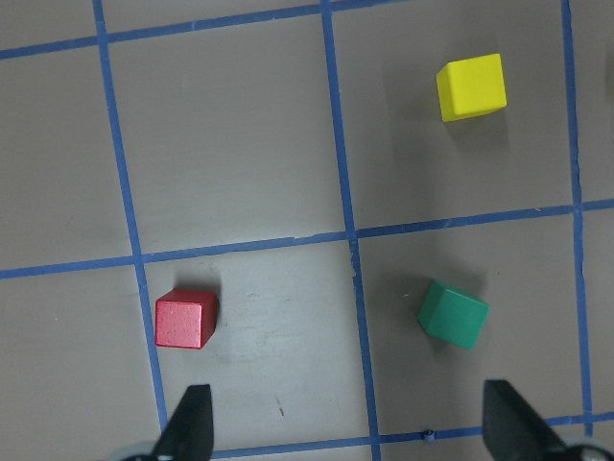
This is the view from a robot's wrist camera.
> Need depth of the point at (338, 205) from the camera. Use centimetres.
48.1
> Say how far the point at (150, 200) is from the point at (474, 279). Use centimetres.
36.6
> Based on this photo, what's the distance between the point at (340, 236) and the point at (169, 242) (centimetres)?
18.9
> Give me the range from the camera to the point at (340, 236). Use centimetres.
48.7
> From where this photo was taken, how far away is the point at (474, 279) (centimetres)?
49.1
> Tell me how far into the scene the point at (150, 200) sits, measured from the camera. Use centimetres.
48.6
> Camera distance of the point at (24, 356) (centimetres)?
51.9
